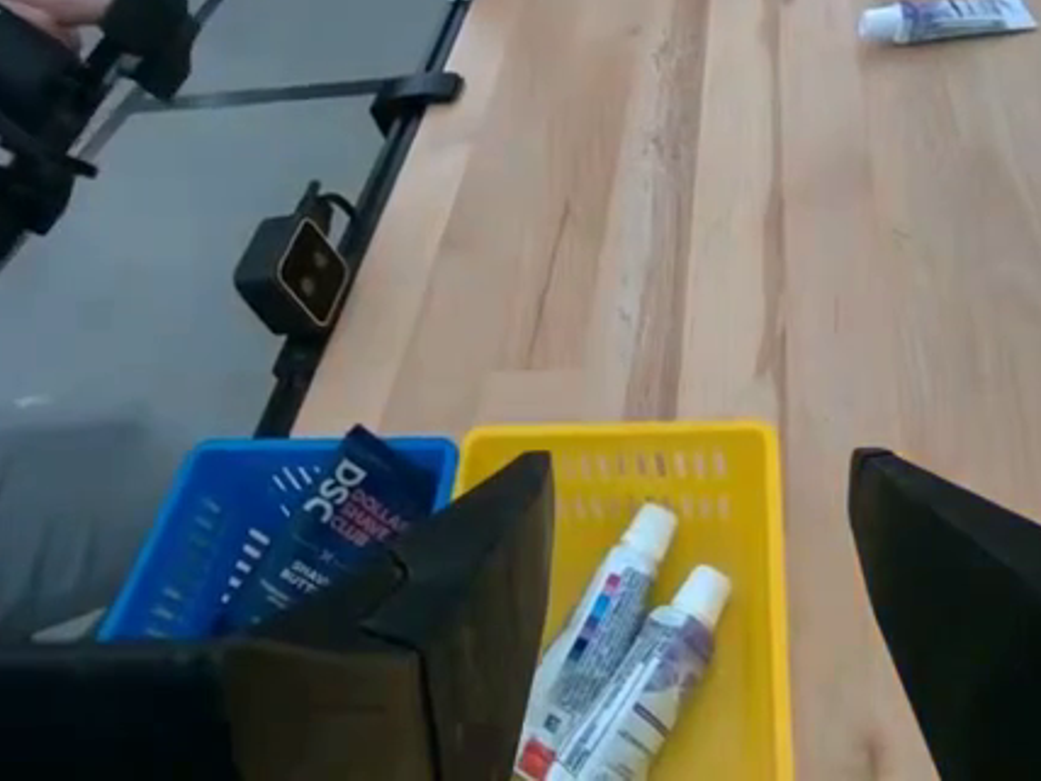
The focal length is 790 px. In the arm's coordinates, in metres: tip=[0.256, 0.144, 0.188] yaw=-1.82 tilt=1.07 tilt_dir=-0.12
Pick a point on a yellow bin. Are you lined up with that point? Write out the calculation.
Yellow bin: at (747, 478)
Spot straight below the gripper: (775, 732)
Gap right in the picture ≈ 0.000 m
Gap up in the picture ≈ 0.090 m
Picture right, in the arm's axes = (cos(yaw), sin(yaw)) = (cos(-1.82), sin(-1.82)) = (-0.247, -0.969)
Picture up, in the arm's axes = (-sin(yaw), cos(yaw)) = (0.969, -0.247)
Move = gap right × picture right + gap up × picture up = 0.000 × (-0.247, -0.969) + 0.090 × (0.969, -0.247) = (0.087, -0.022) m
New position = tip + move = (0.256, 0.144) + (0.087, -0.022) = (0.343, 0.122) m
Length of the move = √(0.087² + (-0.022)²) = 0.090 m
Lined up (within 0.02 m)? 0.090 ≥ 0.02, so no
